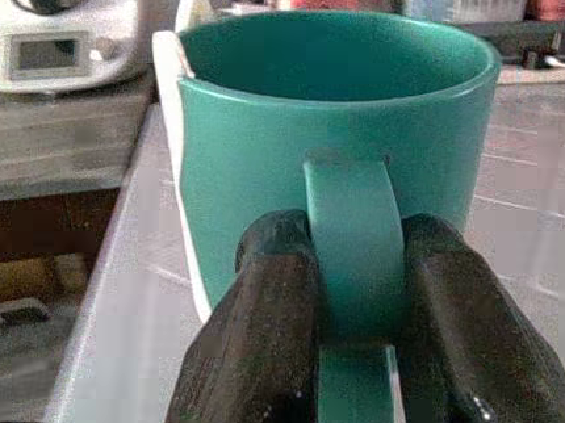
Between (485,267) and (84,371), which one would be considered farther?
(84,371)

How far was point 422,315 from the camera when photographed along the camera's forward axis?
7.1 centimetres

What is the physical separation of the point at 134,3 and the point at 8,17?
0.656 feet

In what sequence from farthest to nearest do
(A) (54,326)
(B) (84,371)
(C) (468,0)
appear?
(A) (54,326), (C) (468,0), (B) (84,371)

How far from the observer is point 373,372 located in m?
0.092

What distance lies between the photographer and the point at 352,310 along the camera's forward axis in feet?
0.260

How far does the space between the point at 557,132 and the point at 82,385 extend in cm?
52.4

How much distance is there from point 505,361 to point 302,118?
5.0cm

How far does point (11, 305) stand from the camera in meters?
1.066

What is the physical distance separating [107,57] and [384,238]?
868 millimetres

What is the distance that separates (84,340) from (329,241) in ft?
0.755

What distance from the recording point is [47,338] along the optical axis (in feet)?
3.368

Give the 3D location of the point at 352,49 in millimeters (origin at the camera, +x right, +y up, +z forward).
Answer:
(22, 51, 168)

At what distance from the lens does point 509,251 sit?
0.333 metres

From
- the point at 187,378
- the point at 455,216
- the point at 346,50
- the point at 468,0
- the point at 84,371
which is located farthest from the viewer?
the point at 468,0

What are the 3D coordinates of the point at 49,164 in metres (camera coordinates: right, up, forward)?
(-0.238, 0.048, 0.559)

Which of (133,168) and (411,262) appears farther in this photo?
(133,168)

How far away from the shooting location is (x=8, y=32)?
2.851 ft

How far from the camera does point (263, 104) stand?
9.2 cm

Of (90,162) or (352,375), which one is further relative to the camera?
(90,162)

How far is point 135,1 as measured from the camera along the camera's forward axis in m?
0.891

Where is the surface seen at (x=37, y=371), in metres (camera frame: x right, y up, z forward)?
(-0.426, -0.278, 0.957)
